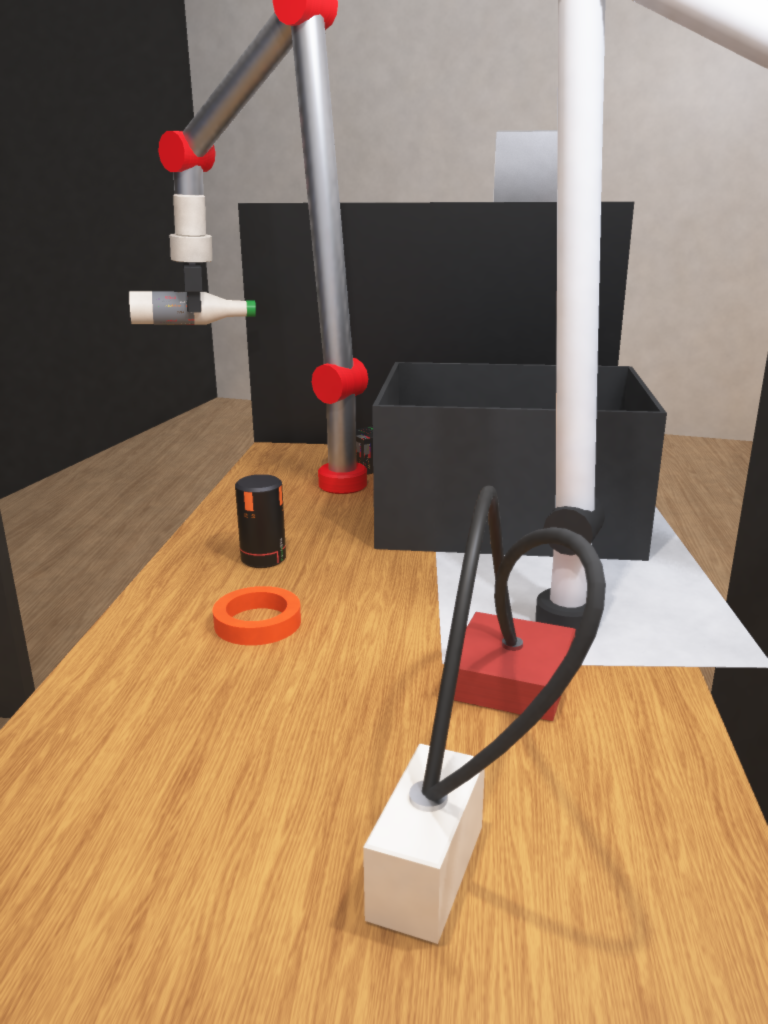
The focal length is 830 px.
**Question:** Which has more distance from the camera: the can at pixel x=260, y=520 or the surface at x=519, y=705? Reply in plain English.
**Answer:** The can at pixel x=260, y=520 is further away.

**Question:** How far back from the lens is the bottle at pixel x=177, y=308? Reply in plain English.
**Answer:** The camera is 1545 mm from the bottle at pixel x=177, y=308.

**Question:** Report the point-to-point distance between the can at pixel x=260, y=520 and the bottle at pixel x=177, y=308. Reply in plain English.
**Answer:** About 592 mm, straight-line.

